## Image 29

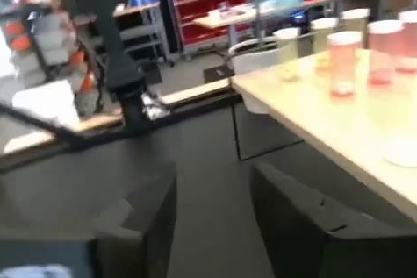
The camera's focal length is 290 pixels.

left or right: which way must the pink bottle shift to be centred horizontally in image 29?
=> Left
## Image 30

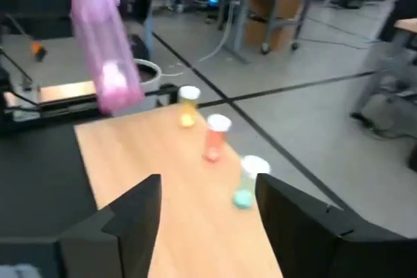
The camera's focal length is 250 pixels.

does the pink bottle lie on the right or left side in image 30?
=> Left
